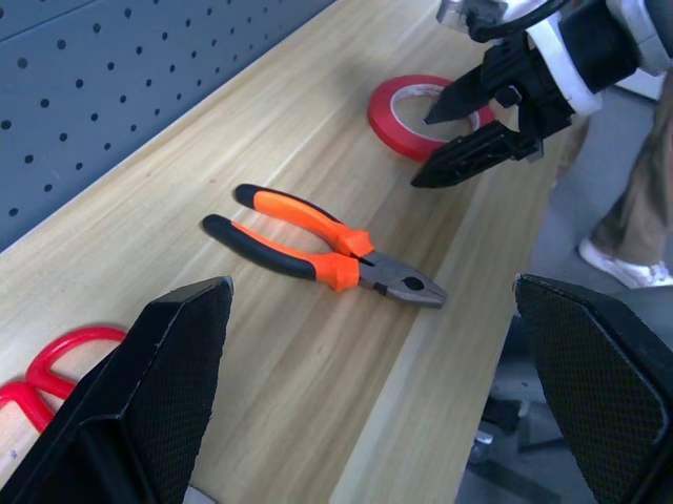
Measure how much further back the flat red tape roll at pixel (420, 102) is relative to the spot at pixel (547, 197). Answer: 5.2 centimeters
Depth estimate for the spot at pixel (411, 315), please. Answer: 25.5 centimeters
Need to know if the spot at pixel (312, 376) is further from the camera than the spot at pixel (430, 254). Yes or no? Answer: No
what is distance of the spot at pixel (500, 227) to the camera Answer: 30.4 centimeters
How much is the distance from the spot at pixel (430, 254) to the flat red tape roll at pixel (420, 102)? Answer: 17.2 centimeters
